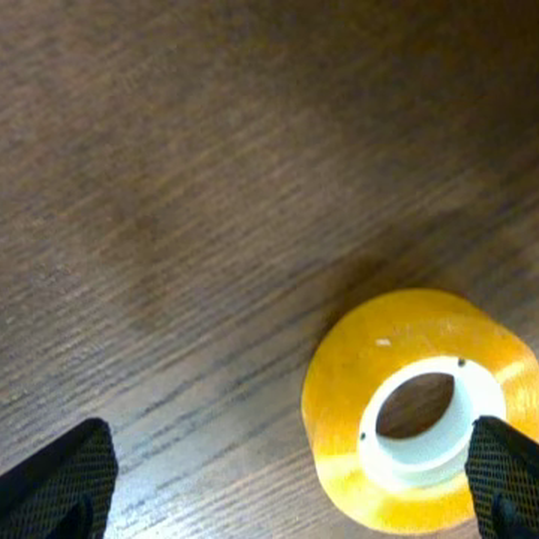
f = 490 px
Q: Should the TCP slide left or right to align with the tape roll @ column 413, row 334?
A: right
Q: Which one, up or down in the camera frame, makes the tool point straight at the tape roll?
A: up
